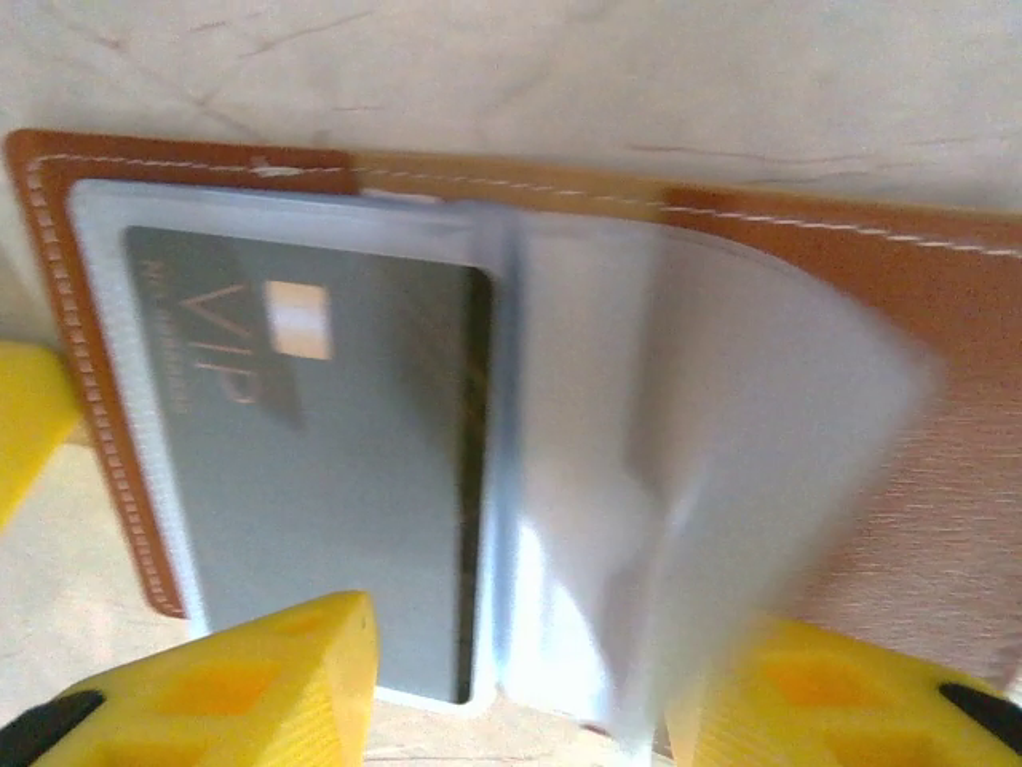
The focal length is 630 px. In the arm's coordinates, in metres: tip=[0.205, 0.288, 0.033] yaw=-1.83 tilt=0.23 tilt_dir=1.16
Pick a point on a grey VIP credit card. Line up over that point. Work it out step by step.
Grey VIP credit card: at (304, 464)
Where the gripper would land: (533, 555)
Offset right in the image: about -0.038 m
Offset up in the image: about 0.016 m
Image right, in the arm's axes = (cos(yaw), sin(yaw)) = (cos(-1.83), sin(-1.83)) = (-0.256, -0.967)
Image up, in the arm's axes = (-sin(yaw), cos(yaw)) = (0.967, -0.256)
Move = offset right * image right + offset up * image up = -0.038 * (-0.256, -0.967) + 0.016 * (0.967, -0.256) = (0.025, 0.033) m
New position = tip + move = (0.205, 0.288) + (0.025, 0.033) = (0.230, 0.321) m
Length of the move = sqrt(0.025^2 + 0.033^2) = 0.041 m
Lined up to begin with (within 0.02 m)? 0.041 >= 0.02, so no
